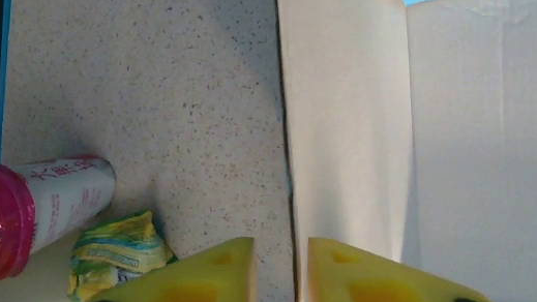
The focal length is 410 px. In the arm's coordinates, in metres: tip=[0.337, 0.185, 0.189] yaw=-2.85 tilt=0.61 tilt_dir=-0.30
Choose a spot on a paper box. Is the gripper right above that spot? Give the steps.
Paper box: pixel (446, 91)
Going straight down, the gripper lands at: (426, 132)
Error right in the picture ≈ 0.011 m
Error up in the picture ≈ 0.025 m
Picture right, in the arm's axes = (cos(yaw), sin(yaw)) = (cos(-2.85), sin(-2.85)) = (-0.958, -0.287)
Picture up, in the arm's axes = (-sin(yaw), cos(yaw)) = (0.287, -0.958)
Move = error right * picture right + error up * picture up = 0.011 * (-0.958, -0.287) + 0.025 * (0.287, -0.958) = (-0.003, -0.027) m
Goal = tip + move = (0.337, 0.185) + (-0.003, -0.027) = (0.334, 0.158) m
Distance to move = sqrt((-0.003)^2 + (-0.027)^2) = 0.027 m
Lined up (within 0.02 m)? 0.027 >= 0.02, so no
